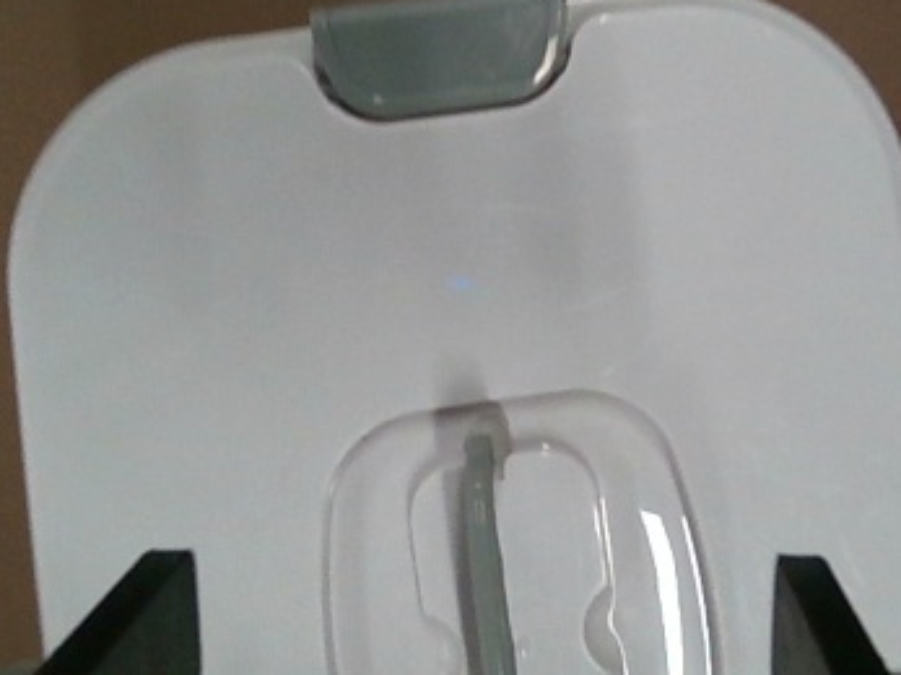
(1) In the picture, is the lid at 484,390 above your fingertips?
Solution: yes
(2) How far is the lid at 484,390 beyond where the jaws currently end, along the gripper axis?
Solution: 9.5 centimetres
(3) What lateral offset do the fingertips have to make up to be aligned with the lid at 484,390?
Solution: 0.6 centimetres left
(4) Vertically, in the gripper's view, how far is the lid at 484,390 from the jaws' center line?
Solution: 1.3 centimetres up
